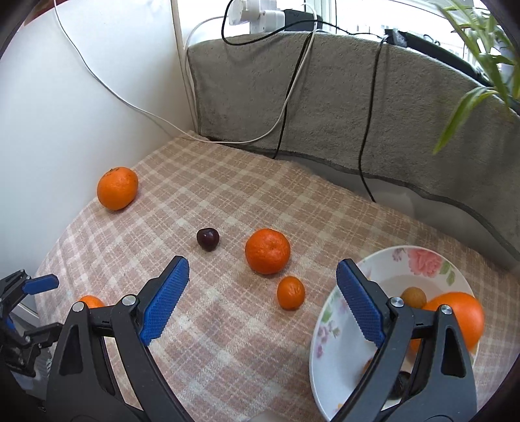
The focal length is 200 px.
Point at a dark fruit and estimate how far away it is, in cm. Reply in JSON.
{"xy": [208, 238], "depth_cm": 19.9}
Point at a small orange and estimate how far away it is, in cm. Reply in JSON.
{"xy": [118, 185], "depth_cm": 23.5}
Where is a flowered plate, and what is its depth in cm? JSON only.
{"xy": [340, 351], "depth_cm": 11.1}
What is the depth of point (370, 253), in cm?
18.6
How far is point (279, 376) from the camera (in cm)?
11.3
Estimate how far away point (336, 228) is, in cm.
21.2
